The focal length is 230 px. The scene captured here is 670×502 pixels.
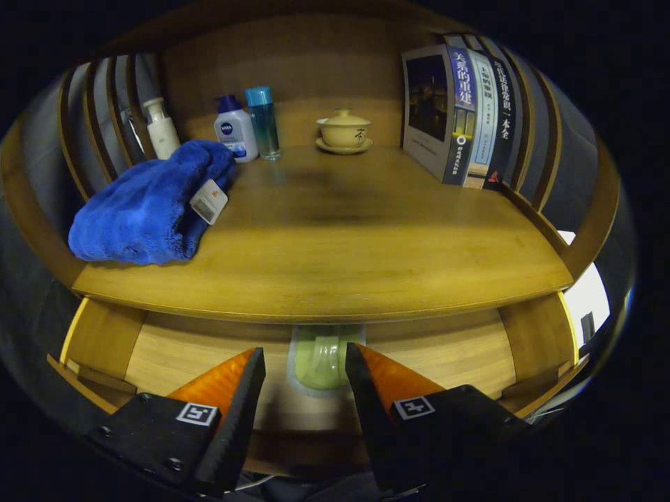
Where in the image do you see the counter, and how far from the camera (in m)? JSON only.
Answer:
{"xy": [338, 258], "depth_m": 0.155}

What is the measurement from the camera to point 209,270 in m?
0.136

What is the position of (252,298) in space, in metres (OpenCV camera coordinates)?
(-0.048, 0.032, 0.124)

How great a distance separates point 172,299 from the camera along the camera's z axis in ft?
0.372

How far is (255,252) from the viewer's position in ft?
0.506

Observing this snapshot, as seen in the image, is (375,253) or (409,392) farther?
(375,253)

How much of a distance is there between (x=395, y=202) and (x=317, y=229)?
9.6 cm

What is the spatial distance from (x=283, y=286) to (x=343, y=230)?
0.248 ft

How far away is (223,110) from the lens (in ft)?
0.873

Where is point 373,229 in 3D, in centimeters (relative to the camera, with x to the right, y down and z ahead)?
(3.2, -2.1, 18.5)

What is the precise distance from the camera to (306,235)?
6.82 inches

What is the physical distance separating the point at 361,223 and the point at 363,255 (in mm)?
44

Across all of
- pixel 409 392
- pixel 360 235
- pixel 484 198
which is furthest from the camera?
pixel 484 198

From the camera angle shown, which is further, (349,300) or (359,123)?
(359,123)

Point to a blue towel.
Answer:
(149,206)

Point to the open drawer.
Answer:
(184, 348)

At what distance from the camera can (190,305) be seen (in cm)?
11.2

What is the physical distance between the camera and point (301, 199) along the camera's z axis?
21.9 centimetres

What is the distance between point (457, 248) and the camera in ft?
0.571

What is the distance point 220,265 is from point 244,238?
36mm
